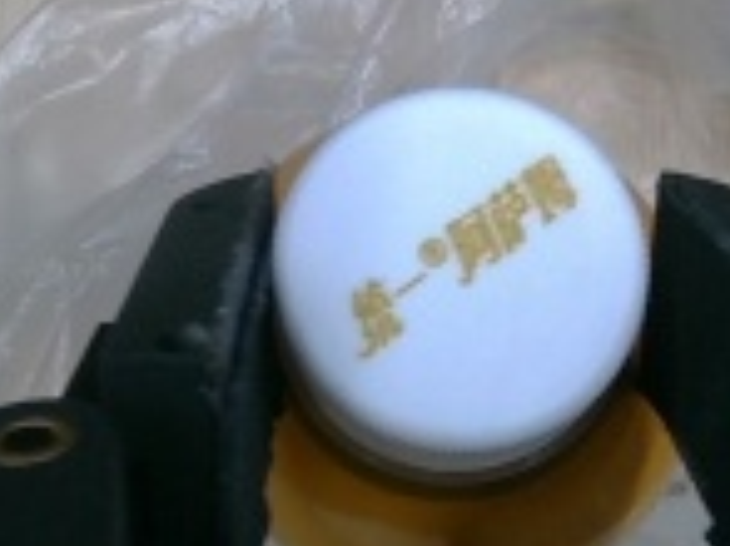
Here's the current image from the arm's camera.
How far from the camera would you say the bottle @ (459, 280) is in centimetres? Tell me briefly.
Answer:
It's about 8.8 cm away.
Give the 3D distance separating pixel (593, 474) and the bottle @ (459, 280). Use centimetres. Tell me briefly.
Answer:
I get 2.3 cm.
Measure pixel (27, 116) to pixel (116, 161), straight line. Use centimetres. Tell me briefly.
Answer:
Somewhere around 1.8 cm.
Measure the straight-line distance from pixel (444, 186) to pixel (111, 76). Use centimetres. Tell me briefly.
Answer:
Close to 13.2 cm.
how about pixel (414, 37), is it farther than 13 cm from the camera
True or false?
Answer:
True.
